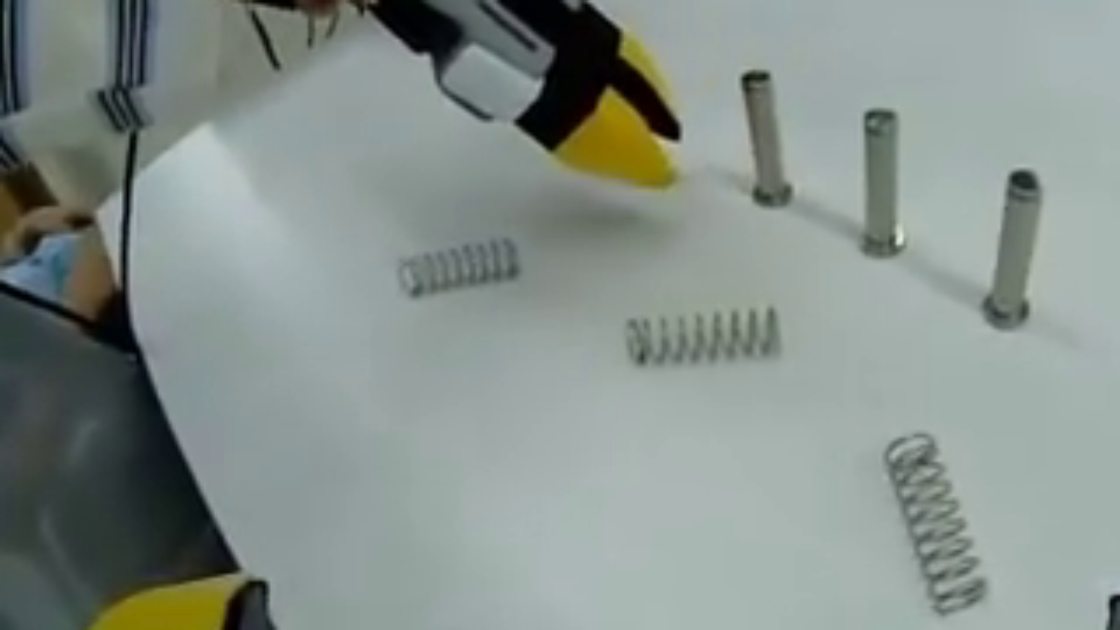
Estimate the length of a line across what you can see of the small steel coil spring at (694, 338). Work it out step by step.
True span ~ 5.3 cm
Edges: (627, 343), (777, 332)
Apparent span = sqrt((777 - 627)**2 + (343 - 332)**2) = 150 px
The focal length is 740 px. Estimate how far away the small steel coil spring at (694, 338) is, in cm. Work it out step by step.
Depth = focal length * true span / apparent span = 740 * 5.3 / 150 = 26.1 cm
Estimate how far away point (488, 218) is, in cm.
34.2
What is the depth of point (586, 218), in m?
0.328
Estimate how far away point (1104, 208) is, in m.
0.271
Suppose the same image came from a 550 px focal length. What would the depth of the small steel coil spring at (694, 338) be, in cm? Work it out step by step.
Depth = focal length * true span / apparent span = 550 * 5.3 / 150 = 19.4 cm
